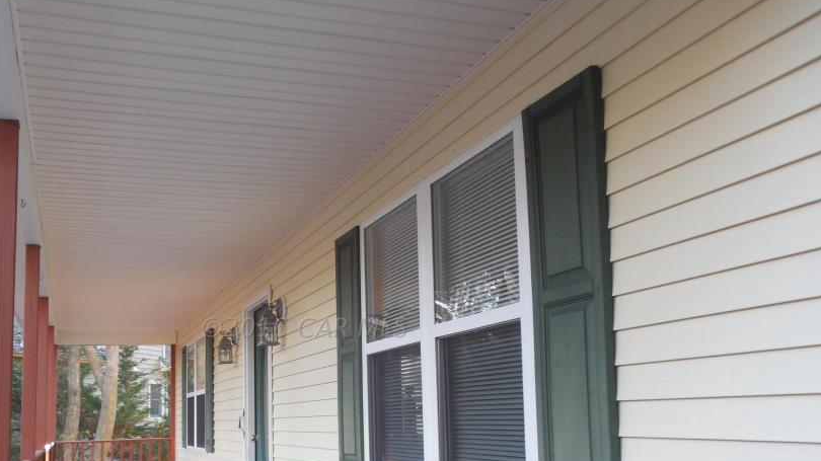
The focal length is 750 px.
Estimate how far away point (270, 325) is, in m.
5.528
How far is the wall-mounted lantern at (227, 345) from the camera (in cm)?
728.7
